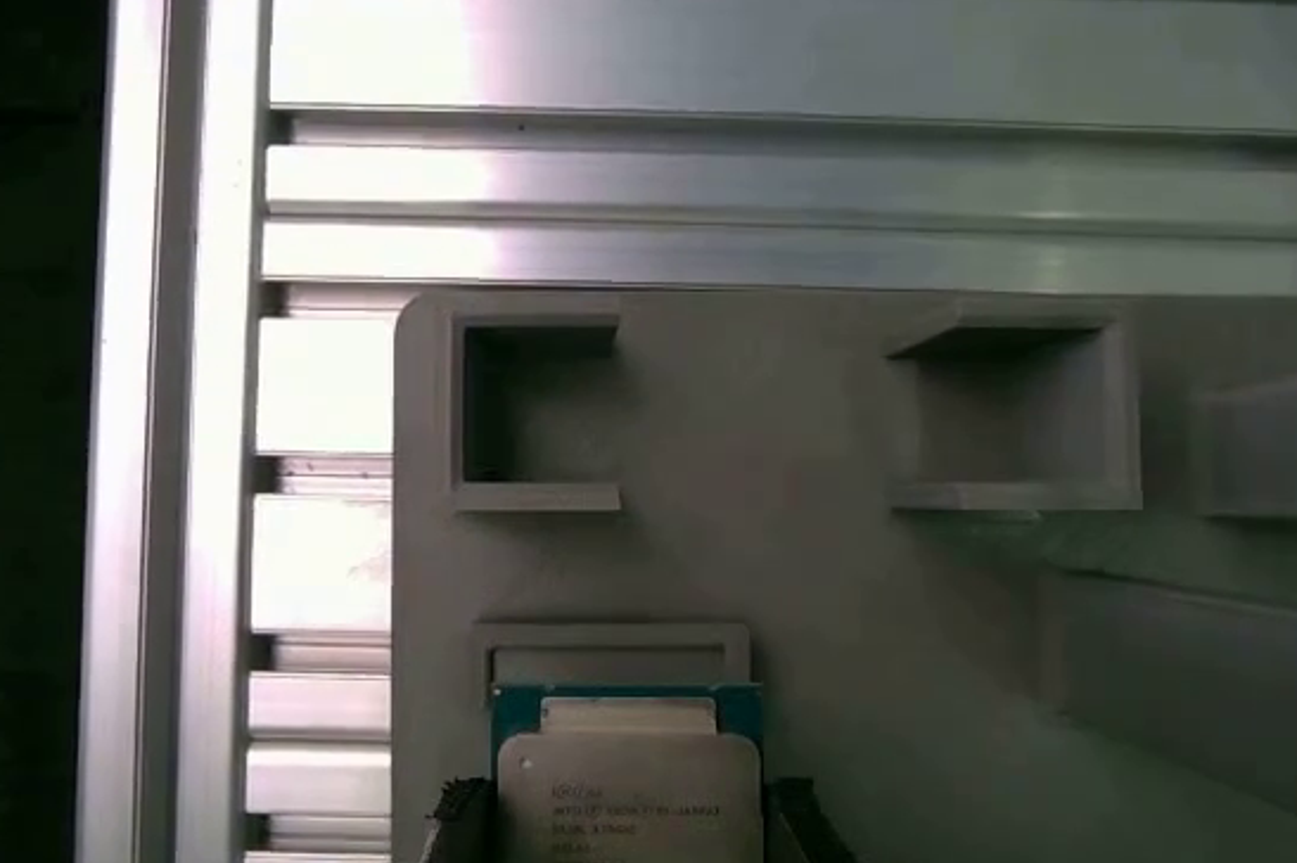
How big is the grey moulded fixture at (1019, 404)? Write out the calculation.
Real span ≈ 4.9 cm
Edge pixels: (896, 407), (1137, 402)
Span in the image = √((1137 - 896)² + (407 - 402)²) = 241 px
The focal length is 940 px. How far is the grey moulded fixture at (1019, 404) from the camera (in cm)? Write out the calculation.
Distance = focal length × real span / span in the image = 940 × 4.9 / 241 = 19.1 cm
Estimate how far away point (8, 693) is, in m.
1.027
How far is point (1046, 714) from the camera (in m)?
0.203
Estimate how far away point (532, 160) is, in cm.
21.6
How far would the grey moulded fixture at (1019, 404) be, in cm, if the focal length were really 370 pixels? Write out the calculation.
Distance = focal length × real span / span in the image = 370 × 4.9 / 241 = 7.5 cm
